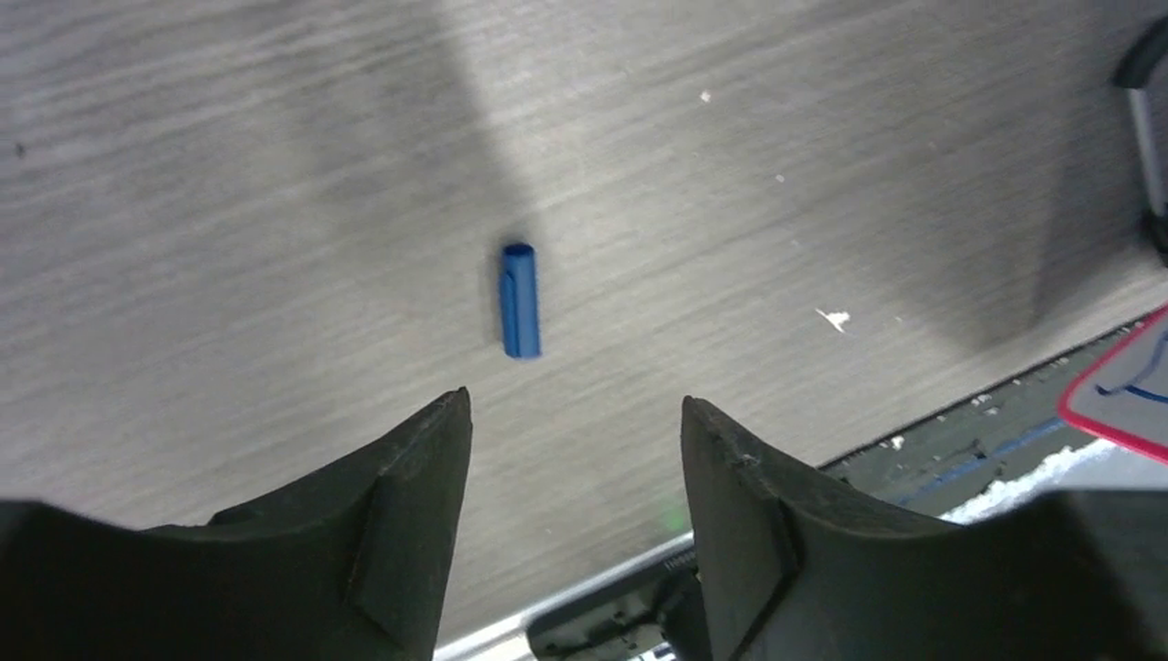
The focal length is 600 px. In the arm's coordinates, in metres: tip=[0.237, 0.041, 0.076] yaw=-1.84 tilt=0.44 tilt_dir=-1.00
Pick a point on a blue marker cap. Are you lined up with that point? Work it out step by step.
Blue marker cap: at (517, 278)
Spot straight below the gripper: (520, 295)
Gap right in the picture ≈ -0.002 m
Gap up in the picture ≈ 0.006 m
Picture right, in the arm's axes = (cos(yaw), sin(yaw)) = (cos(-1.84), sin(-1.84)) = (-0.266, -0.964)
Picture up, in the arm's axes = (-sin(yaw), cos(yaw)) = (0.964, -0.266)
Move = gap right × picture right + gap up × picture up = -0.002 × (-0.266, -0.964) + 0.006 × (0.964, -0.266) = (0.006, 0.000) m
Goal = tip + move = (0.237, 0.041) + (0.006, 0.000) = (0.243, 0.041) m
Length of the move = √(0.006² + 0.000²) = 0.006 m
Lined up (within 0.02 m)? 0.006 < 0.02, so yes
